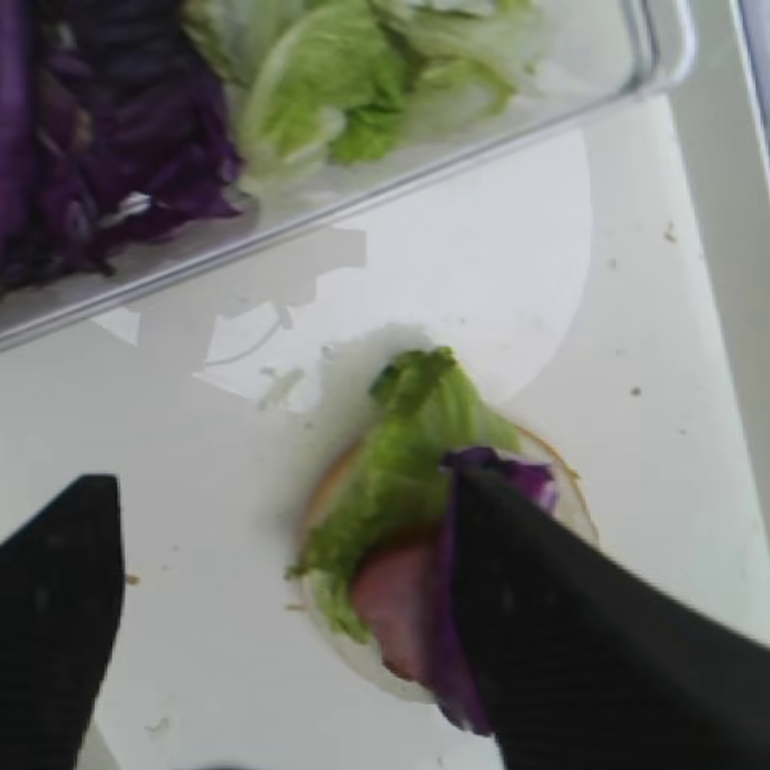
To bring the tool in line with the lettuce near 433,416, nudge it right.
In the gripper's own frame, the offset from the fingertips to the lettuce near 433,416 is 4.1 cm to the right, 2.5 cm down and 8.9 cm forward.
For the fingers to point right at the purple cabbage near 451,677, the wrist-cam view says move down.
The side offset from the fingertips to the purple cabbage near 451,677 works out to 4.7 cm to the right.
